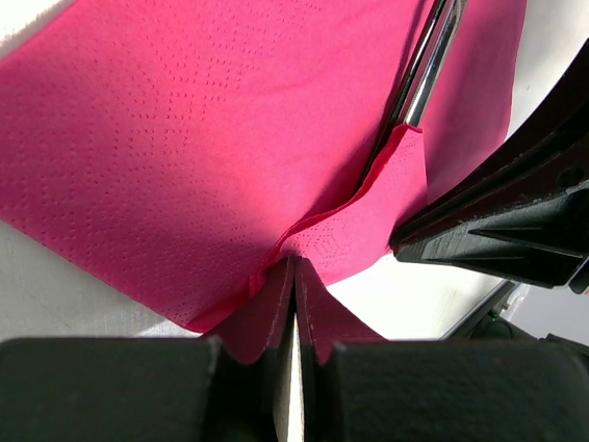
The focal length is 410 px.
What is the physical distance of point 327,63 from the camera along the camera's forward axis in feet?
0.40

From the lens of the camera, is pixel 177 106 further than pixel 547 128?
No

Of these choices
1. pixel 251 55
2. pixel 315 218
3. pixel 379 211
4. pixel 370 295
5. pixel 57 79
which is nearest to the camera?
pixel 57 79

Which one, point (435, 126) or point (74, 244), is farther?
point (435, 126)

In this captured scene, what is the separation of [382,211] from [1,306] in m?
0.13

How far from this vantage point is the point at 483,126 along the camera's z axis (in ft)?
0.70

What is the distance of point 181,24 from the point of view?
0.290 feet

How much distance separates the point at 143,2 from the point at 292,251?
0.300ft

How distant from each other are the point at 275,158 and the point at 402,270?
14.4 centimetres

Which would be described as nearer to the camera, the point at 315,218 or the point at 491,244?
the point at 315,218

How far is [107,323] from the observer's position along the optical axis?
0.360 ft

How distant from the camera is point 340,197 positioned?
157 millimetres

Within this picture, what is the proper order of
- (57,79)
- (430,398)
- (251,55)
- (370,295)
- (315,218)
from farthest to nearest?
(370,295), (315,218), (251,55), (57,79), (430,398)

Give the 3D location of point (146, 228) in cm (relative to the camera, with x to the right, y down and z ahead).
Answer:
(-3.8, 0.2, 10.5)

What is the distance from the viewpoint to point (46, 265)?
91mm

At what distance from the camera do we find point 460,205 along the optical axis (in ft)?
0.63

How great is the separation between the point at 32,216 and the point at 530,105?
286 millimetres

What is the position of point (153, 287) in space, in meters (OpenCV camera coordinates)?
(-0.040, 0.019, 0.115)

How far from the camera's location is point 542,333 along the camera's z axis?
2.463ft

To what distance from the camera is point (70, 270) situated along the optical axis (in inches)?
3.78

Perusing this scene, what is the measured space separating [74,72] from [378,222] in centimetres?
12.8

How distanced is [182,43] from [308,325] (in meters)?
0.07

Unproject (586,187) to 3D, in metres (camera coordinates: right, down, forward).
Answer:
(0.113, -0.013, 0.155)
